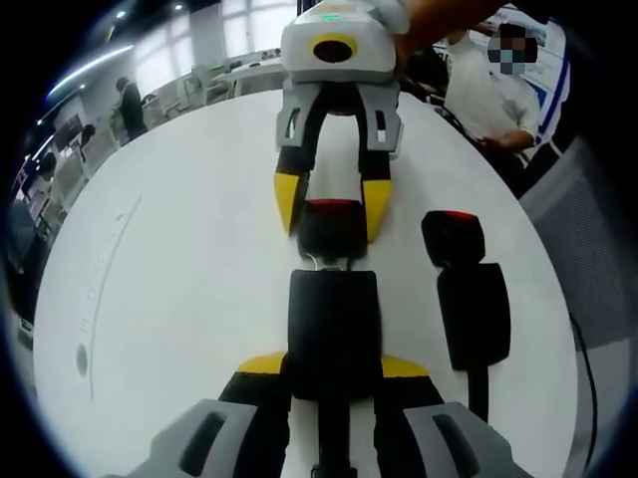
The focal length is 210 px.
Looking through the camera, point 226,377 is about 11.2 cm away.
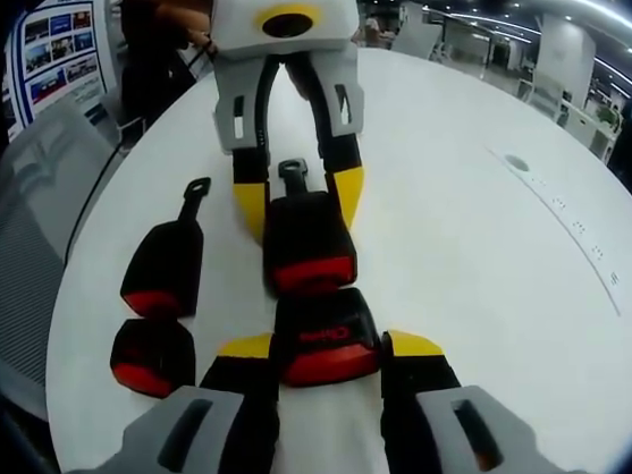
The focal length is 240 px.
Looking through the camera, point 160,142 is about 35.7 cm away.
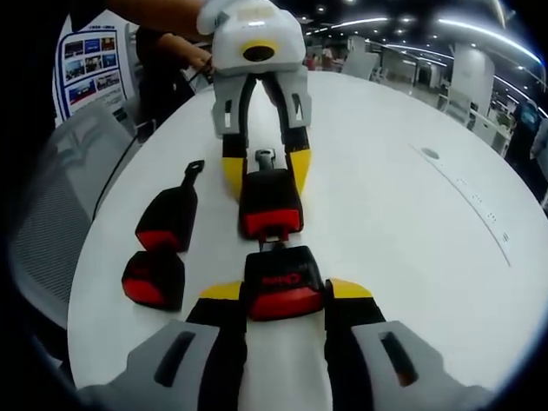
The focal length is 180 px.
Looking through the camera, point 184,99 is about 97.1 cm away.
